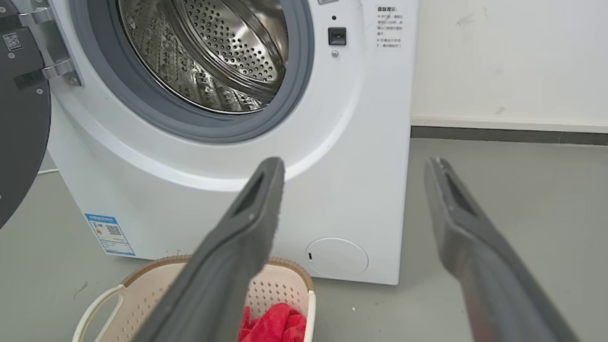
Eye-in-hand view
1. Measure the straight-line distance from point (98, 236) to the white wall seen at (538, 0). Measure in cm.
115.5 centimeters
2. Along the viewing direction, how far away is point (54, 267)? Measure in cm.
85.9 centimeters
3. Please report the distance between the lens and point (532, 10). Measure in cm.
83.3 centimeters
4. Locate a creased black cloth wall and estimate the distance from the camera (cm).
I don't see any creased black cloth wall in this image.
